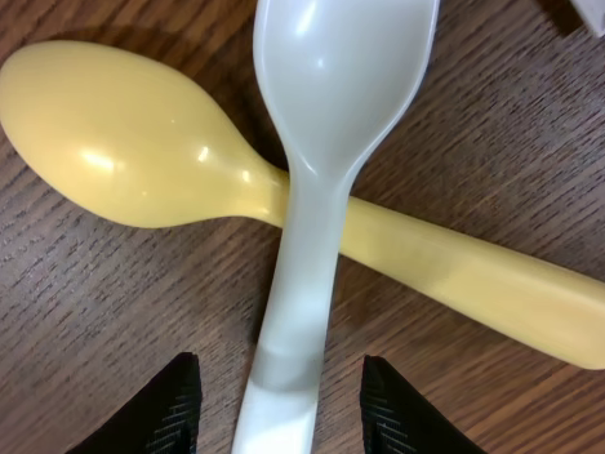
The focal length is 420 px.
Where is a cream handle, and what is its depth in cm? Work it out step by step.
Location: (563, 312)
Edges: (480, 321), (506, 250)
Apparent size = sqrt((506 - 480)^2 + (321 - 250)^2) = 76 px
Real size ≈ 1.8 cm
Depth = focal length * real size / apparent size = 420 * 1.8 / 76 = 9.9 cm
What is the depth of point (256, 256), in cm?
10.1
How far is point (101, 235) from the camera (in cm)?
9.9
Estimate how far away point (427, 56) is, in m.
0.08
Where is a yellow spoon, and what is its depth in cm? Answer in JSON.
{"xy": [127, 138], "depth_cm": 8.1}
